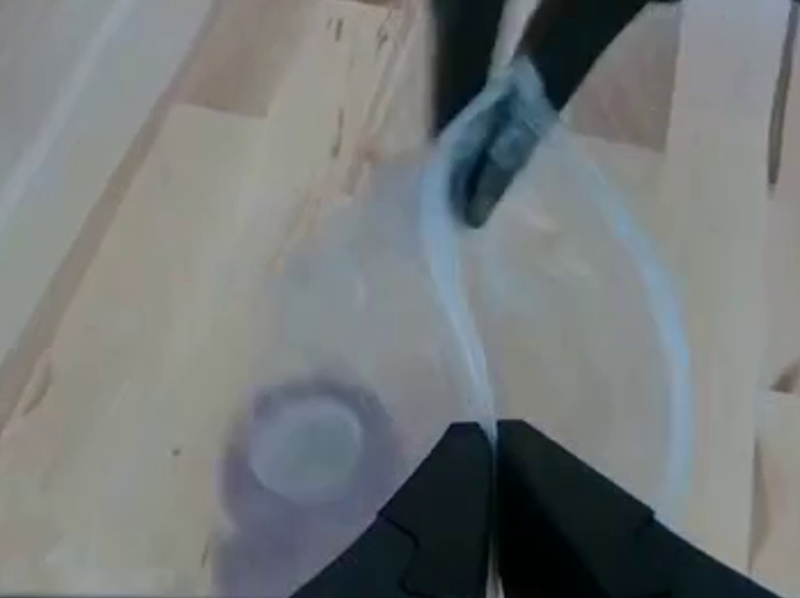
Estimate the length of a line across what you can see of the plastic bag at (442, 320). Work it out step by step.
Real size ≈ 16.3 cm
Edges: (258, 362), (663, 272)
Size in pixels = √((663 − 258)² + (362 − 272)²) = 415 px
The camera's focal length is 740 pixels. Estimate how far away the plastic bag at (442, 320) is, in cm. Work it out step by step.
Depth = focal length × real size / size in pixels = 740 × 16.3 / 415 = 29.1 cm
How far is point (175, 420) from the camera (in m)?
0.27
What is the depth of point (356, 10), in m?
0.36
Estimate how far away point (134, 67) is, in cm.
34.7
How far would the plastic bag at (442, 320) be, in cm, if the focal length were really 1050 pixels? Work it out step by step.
Depth = focal length × real size / size in pixels = 1050 × 16.3 / 415 = 41.2 cm
